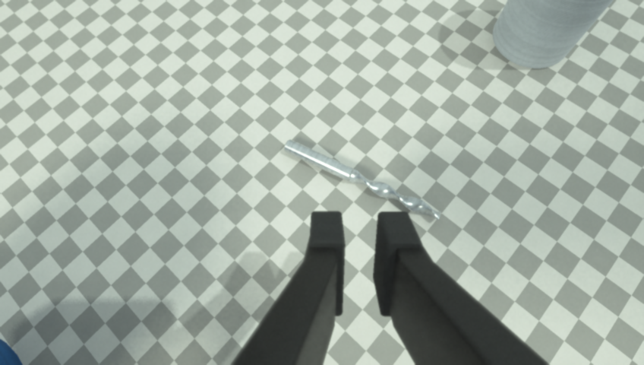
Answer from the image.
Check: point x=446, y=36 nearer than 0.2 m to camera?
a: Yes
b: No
a: Yes
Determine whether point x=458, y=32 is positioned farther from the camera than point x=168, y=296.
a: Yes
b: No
a: Yes
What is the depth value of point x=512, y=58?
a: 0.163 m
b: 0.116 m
a: 0.163 m
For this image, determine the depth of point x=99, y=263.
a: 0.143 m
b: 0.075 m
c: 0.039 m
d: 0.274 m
a: 0.143 m
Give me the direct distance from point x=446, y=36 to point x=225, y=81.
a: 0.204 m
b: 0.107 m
b: 0.107 m
